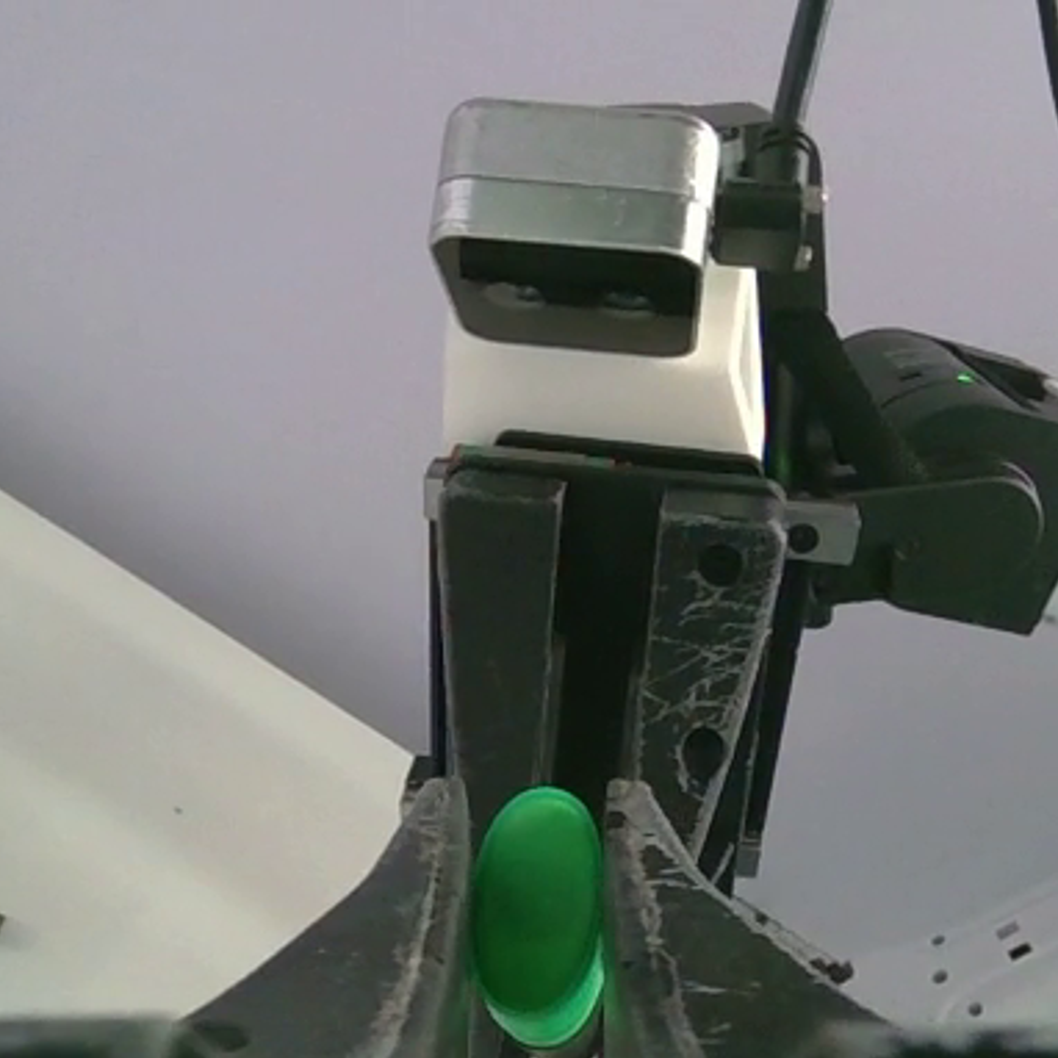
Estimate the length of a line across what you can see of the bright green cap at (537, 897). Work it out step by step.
Physical span: about 3.0 cm
Edge pixels: (537, 787), (537, 1048)
Apparent span = 1048 - 787 = 261 px
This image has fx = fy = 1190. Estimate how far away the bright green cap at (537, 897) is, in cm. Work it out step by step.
Distance = focal length * physical span / apparent span = 1190 * 3.0 / 261 = 13.7 cm
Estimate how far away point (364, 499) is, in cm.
74.0
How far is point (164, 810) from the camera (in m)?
0.57
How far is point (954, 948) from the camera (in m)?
0.44
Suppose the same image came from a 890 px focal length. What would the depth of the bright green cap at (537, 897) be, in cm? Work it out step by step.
Distance = focal length * physical span / apparent span = 890 * 3.0 / 261 = 10.2 cm
